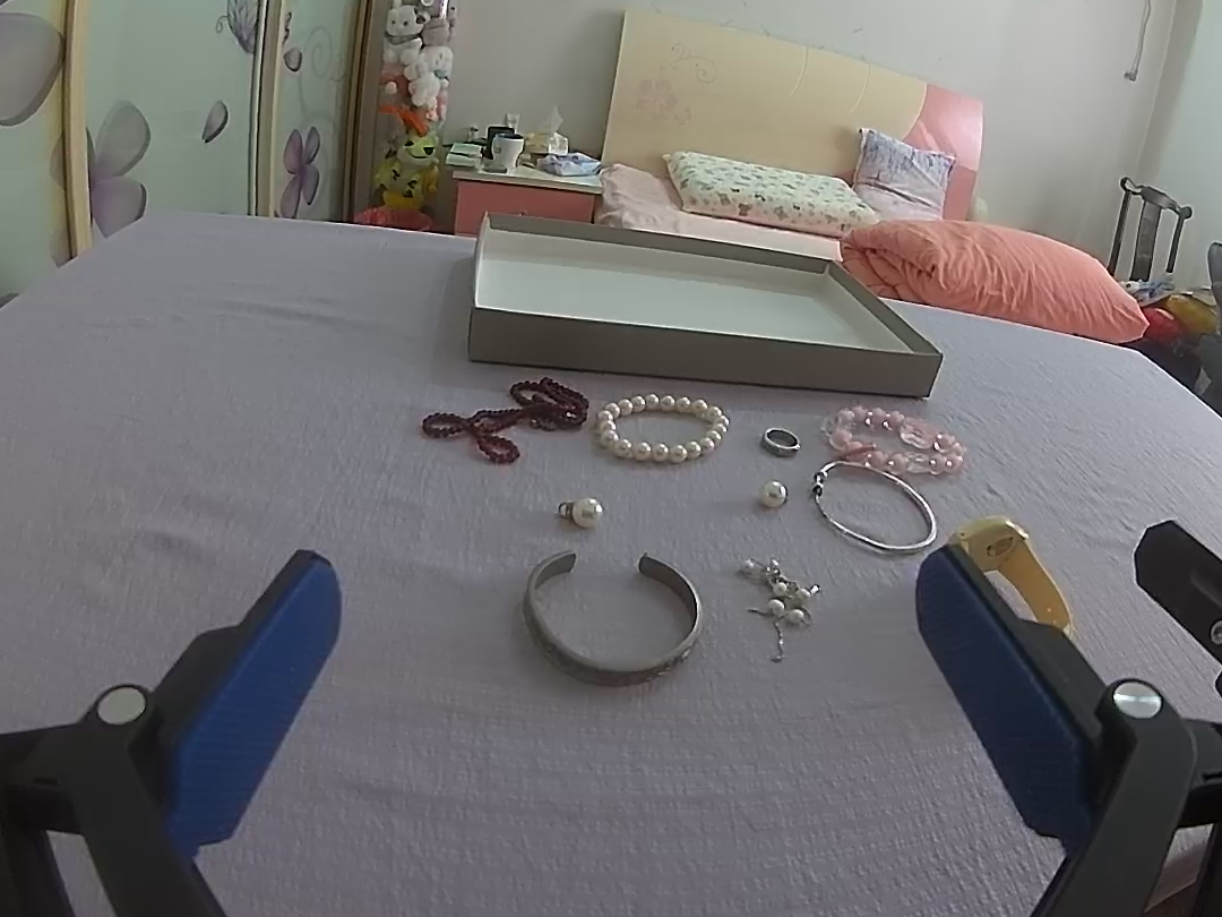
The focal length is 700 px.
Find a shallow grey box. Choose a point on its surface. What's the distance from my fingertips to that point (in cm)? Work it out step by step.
Where the fingertips would meet: at (630, 546), depth ≈ 13.1 cm
Shallow grey box: at (550, 286), depth ≈ 53.4 cm
Forward = object depth - fingertip depth = 53.4 - 13.1 = 40.3 cm
Right of the fingertips ≈ -6.3 cm
Down from the fingertips ≈ -9.5 cm
Distance = √(forward² + right² + down²) = √(40.3² + (-6.3)² + (-9.5)²) = 41.9 cm
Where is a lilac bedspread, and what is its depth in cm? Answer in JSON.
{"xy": [499, 874], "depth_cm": 15.2}
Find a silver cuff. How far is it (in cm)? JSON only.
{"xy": [593, 670], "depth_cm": 22.0}
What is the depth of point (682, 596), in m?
0.27
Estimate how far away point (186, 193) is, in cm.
111.6
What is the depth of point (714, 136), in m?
2.36
